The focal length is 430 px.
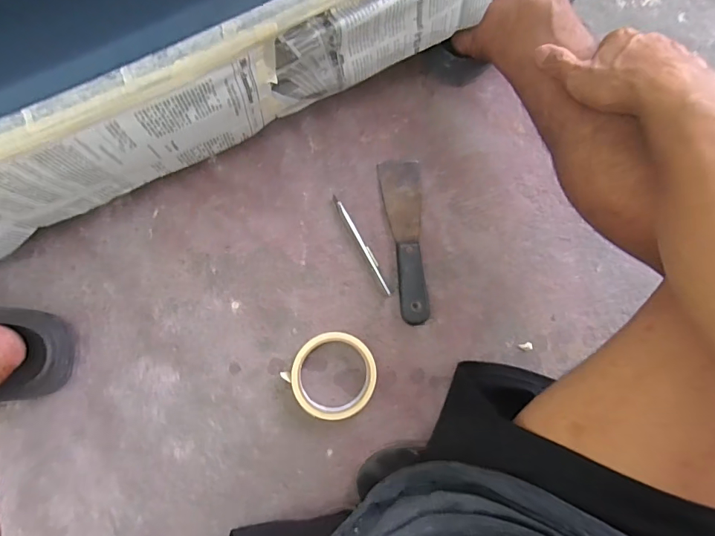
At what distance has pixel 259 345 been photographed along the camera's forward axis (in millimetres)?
489

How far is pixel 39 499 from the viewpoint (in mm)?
448

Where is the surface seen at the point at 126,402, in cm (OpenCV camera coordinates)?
(-25.0, 14.6, 46.7)

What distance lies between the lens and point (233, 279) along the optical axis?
49.3cm

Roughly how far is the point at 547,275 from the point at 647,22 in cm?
37.8

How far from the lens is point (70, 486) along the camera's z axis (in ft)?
1.490

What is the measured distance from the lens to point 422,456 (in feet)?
1.522

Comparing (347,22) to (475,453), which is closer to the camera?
(347,22)

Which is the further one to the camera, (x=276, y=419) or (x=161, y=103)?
(x=276, y=419)

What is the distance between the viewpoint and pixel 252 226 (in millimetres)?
501

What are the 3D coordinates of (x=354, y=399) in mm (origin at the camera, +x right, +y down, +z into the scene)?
(-3, 148, 485)

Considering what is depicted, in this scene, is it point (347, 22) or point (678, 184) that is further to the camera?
point (347, 22)

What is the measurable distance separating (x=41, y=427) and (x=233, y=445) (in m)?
0.200

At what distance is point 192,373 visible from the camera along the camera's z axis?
1.566 ft

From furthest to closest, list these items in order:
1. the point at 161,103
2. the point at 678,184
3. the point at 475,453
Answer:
the point at 475,453 → the point at 161,103 → the point at 678,184

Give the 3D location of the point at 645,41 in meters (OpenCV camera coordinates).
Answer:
(0.244, -0.193, 0.366)

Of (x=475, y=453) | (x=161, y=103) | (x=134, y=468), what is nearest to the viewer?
(x=161, y=103)

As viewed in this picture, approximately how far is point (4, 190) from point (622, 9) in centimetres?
73.3

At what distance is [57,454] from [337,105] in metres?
0.497

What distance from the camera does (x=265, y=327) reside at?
19.40 inches

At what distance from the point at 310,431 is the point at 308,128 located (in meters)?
0.354

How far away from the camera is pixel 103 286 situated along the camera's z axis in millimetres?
475

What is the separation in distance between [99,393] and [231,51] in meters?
0.375
